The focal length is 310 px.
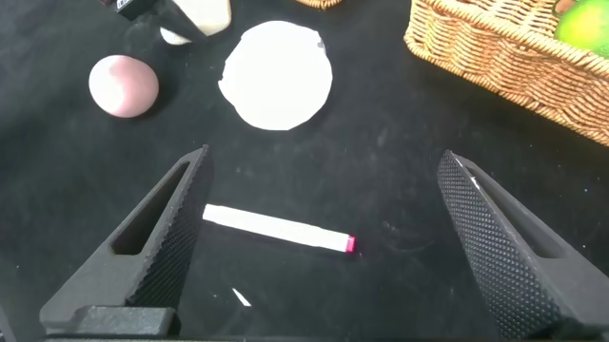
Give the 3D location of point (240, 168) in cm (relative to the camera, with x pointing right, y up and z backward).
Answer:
(-6.0, 0.5, -29.9)

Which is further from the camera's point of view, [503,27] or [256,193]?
[256,193]

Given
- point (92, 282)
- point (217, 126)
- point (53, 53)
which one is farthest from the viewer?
point (53, 53)

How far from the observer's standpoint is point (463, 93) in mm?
264

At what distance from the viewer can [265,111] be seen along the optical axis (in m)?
0.298

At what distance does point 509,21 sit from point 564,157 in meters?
0.129

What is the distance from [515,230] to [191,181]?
3.71 inches

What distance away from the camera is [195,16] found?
1.127ft

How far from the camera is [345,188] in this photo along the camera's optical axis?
10.45 inches

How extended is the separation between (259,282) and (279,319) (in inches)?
1.33

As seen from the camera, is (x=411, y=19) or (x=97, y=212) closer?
(x=411, y=19)

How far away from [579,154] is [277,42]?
0.262 metres

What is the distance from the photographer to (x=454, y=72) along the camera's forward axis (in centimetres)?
27.0

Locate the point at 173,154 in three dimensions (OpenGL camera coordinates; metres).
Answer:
(-0.135, 0.021, -0.323)

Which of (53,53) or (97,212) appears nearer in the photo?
(97,212)

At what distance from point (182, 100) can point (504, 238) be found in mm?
338

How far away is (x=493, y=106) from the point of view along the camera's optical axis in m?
0.254

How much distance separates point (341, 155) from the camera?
0.276 metres

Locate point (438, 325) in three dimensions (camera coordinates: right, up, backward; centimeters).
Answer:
(9.6, -10.8, -21.8)

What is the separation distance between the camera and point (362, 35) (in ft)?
1.014

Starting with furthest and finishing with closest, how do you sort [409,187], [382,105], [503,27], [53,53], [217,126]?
[53,53] → [217,126] → [382,105] → [409,187] → [503,27]

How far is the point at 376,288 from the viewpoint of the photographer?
0.236m

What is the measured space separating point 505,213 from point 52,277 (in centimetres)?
40.2
